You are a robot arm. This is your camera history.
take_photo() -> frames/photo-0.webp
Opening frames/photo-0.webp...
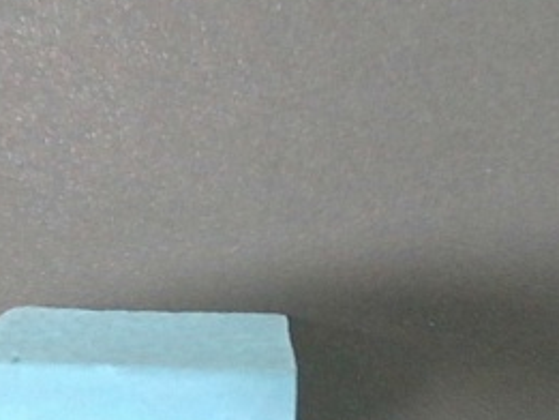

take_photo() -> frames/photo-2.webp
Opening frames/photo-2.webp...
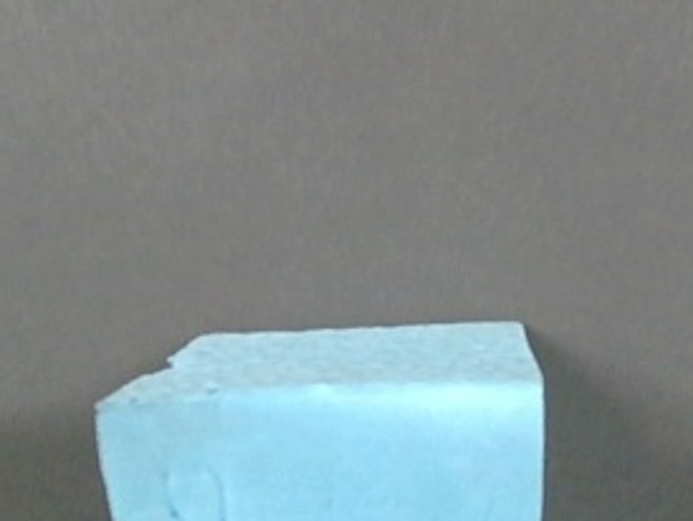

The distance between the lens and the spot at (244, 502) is 13.0cm.
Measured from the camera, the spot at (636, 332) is 17.4cm away.
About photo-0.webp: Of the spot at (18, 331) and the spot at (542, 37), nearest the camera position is the spot at (18, 331).
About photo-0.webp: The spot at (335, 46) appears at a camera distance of 17.2cm.
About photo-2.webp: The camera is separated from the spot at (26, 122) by 18.8cm.
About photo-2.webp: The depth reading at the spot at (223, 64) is 18.2cm.
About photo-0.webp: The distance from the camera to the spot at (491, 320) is 17.4cm.
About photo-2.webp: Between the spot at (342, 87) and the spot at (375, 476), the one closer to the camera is the spot at (375, 476).
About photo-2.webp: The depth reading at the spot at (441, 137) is 17.7cm.
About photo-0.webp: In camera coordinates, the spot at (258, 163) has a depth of 17.2cm.
